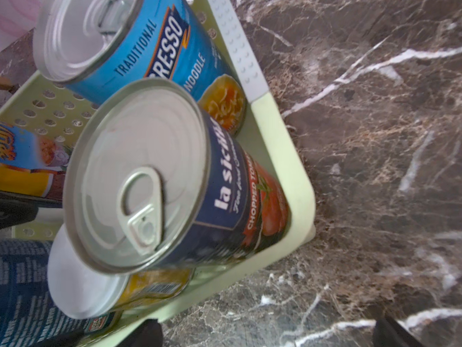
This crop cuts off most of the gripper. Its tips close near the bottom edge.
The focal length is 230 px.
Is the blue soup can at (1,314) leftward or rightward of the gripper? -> Left.
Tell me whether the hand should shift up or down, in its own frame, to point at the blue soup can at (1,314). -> Down.
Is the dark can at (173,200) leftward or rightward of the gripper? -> Left.
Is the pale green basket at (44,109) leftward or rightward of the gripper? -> Left.
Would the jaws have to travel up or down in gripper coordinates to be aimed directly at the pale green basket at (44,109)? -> Up.
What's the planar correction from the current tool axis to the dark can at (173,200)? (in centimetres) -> 3.4 centimetres left, then 5.1 centimetres up.
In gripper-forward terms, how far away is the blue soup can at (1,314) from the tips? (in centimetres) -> About 3.0 centimetres.
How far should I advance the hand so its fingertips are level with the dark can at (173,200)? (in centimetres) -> About 1.1 centimetres.
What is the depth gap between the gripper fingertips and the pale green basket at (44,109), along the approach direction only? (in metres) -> About 0.166 metres.
